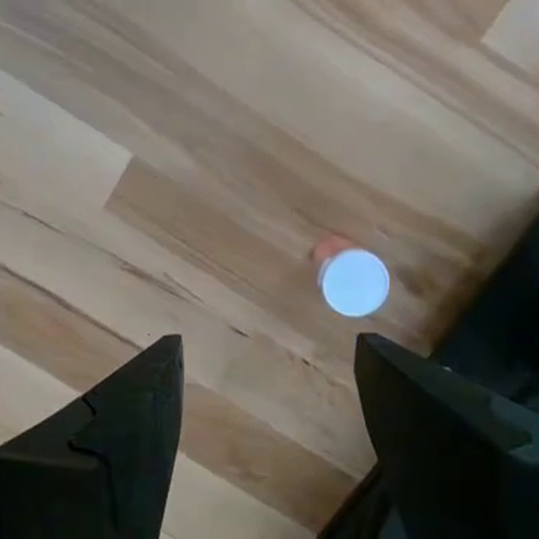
### How far must you still advance to be level with the reddish bottle at [352, 280]?
The reddish bottle at [352, 280] is 8.3 cm ahead.

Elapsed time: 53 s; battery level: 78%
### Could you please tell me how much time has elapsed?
53 s

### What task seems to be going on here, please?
Reaching toward a small white-topped object

### How far sideways must you move the gripper to be aligned with the reddish bottle at [352, 280]?
3.7 cm to the right to line up with the reddish bottle at [352, 280].

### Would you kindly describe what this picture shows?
A view from above shows two black gripper fingers over a wood-plank surface, with a small reddish object with a round white top between and beyond them and something dark at the right edge.

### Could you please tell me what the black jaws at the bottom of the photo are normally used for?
Gripping and picking up objects

